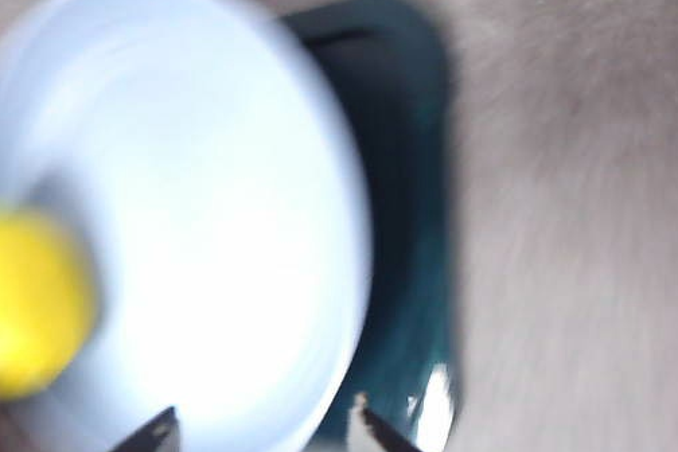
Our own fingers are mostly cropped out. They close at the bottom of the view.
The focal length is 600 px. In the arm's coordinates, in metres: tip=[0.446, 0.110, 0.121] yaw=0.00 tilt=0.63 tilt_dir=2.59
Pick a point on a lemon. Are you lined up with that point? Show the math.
Lemon: pixel (8, 292)
Going straight down, the gripper lands at: (420, 378)
Error right in the image ≈ -0.148 m
Error up in the image ≈ 0.025 m
Image right, in the arm's axes = (cos(yaw), sin(yaw)) = (cos(0.00), sin(0.00)) = (1.000, 0.000)
Image up, in the arm's axes = (-sin(yaw), cos(yaw)) = (0.000, 1.000)
Move = error right × image right + error up × image up = -0.148 × (1.000, 0.000) + 0.025 × (0.000, 1.000) = (-0.148, 0.025) m
Target = tip + move = (0.446, 0.110) + (-0.148, 0.025) = (0.298, 0.135) m
Length of the move = √((-0.148)² + 0.025²) = 0.150 m
Lined up (within 0.02 m)? 0.150 ≥ 0.02, so no
